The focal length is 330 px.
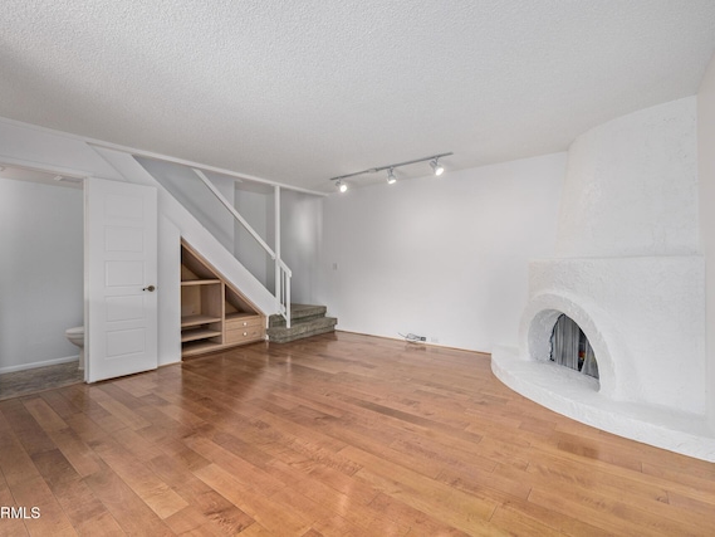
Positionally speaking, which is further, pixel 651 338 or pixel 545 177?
pixel 545 177

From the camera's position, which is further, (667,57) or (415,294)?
(415,294)

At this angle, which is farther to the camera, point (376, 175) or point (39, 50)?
point (376, 175)

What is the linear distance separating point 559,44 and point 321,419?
9.76 ft

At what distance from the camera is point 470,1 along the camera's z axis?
1.65 meters

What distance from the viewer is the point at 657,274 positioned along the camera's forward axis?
2.50m

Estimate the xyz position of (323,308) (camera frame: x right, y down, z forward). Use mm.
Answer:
(-627, 735, 6110)

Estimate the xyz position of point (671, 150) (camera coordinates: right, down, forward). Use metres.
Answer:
(2.47, -0.93, 2.64)

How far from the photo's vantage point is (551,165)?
3.95m

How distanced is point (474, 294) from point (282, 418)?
9.83 ft

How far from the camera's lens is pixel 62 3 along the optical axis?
1644mm

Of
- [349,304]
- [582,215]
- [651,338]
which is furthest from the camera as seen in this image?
[349,304]

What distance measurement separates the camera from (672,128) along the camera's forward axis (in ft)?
8.70

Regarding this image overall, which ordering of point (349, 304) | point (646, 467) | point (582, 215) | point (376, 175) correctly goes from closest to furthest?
point (646, 467), point (582, 215), point (376, 175), point (349, 304)

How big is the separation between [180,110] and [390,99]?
5.80 feet

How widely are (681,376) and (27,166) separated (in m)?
5.72

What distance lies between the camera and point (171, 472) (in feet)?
6.26

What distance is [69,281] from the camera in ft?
14.3

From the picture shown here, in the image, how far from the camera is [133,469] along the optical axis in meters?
1.93

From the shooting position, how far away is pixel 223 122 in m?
3.06

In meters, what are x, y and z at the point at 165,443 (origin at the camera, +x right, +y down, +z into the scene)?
(-1.29, 1.17, 2.22)

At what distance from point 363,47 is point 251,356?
3.75 m

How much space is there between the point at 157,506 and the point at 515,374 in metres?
2.96
